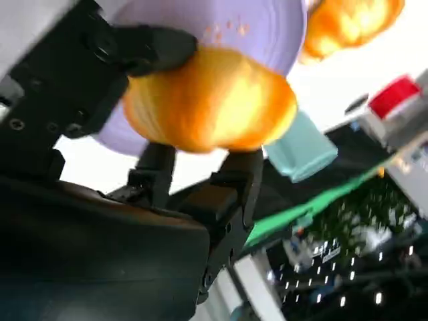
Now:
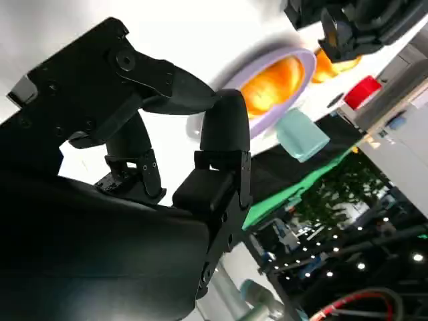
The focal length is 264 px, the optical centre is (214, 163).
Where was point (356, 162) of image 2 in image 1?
[382, 186]
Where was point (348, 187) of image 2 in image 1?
[370, 212]
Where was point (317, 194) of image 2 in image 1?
[336, 215]
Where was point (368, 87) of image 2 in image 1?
[402, 90]
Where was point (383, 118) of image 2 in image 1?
[418, 138]
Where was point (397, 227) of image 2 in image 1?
[423, 260]
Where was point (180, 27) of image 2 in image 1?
out of view
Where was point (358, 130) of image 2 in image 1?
[385, 147]
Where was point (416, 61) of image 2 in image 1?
out of view
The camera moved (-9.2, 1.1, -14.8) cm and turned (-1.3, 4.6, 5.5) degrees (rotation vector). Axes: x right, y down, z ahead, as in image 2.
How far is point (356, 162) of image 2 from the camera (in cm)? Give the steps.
Same point in image 1: (382, 186)
Lens distortion: small
Corrected for the turn = (382, 186) rotated by (1.3, -4.6, -5.5) degrees = (355, 165)
Shift in y = 165 - 162 = 3 px, too small to triangulate
Depth by eye ≈ 366.9 cm
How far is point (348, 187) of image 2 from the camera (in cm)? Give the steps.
Same point in image 1: (370, 212)
Lens distortion: small
Corrected for the turn = (370, 212) rotated by (1.3, -4.6, -5.5) degrees = (346, 190)
Shift in y = 190 - 187 = 3 px, too small to triangulate
Depth by eye ≈ 374.0 cm
